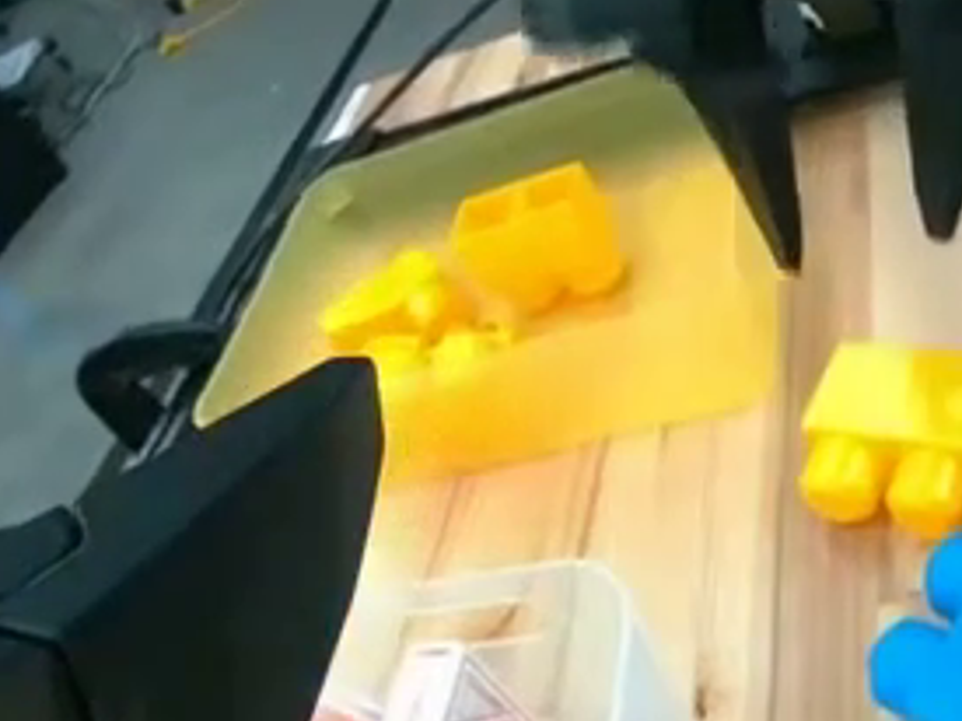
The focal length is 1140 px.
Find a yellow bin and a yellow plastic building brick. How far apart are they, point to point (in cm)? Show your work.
Yellow bin: pixel (652, 355), depth ≈ 43.1 cm
Yellow plastic building brick: pixel (918, 407), depth ≈ 37.4 cm
Gap across the image ≈ 8.8 cm
Depth gap = 43.1 - 37.4 = 5.7 cm
Distance = sqrt(gap across the image^2 + depth gap^2) = sqrt(8.8^2 + 5.7^2) = 10.5 cm
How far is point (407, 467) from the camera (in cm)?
48.8
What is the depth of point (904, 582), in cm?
36.3
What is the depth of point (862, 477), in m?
0.373
